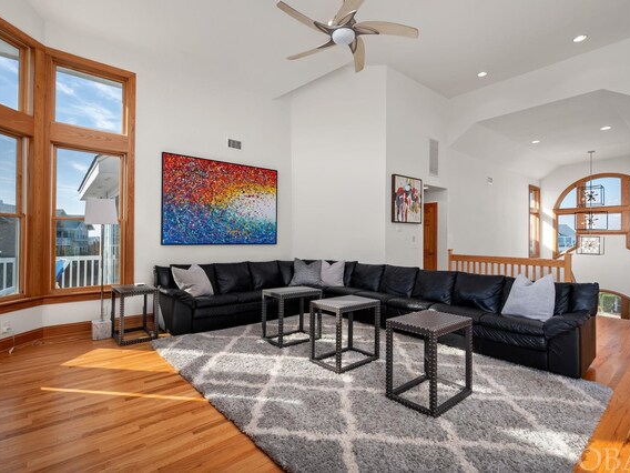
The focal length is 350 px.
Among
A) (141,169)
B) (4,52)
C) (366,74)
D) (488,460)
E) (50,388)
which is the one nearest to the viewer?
(488,460)

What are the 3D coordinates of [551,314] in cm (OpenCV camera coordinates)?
(222, 73, 326)

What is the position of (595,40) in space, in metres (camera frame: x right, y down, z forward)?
(3.99, -2.79, 4.94)

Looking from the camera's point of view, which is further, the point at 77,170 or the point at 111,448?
the point at 77,170

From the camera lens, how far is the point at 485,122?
666 centimetres

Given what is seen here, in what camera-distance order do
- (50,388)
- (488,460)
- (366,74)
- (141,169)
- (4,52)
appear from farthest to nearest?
1. (366,74)
2. (141,169)
3. (4,52)
4. (50,388)
5. (488,460)

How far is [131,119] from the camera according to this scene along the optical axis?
4614mm

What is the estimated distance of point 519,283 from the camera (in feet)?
11.6

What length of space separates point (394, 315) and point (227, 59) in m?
4.17

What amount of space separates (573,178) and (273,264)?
31.8ft

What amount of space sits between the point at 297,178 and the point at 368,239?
1.84 metres

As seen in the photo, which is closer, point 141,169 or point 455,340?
point 455,340

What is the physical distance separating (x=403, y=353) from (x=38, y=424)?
291 centimetres

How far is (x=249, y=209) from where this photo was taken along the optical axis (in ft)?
19.1

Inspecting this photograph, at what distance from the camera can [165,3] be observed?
376cm

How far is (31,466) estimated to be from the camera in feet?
5.93

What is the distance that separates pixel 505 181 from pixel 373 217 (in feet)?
17.3

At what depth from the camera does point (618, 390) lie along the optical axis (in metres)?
2.73

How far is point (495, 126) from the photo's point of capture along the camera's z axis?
6851mm

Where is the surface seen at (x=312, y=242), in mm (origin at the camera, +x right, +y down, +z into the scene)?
(-49, 111, 6313)

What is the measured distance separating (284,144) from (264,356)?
4.19 metres

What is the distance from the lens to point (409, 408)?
2.36 metres
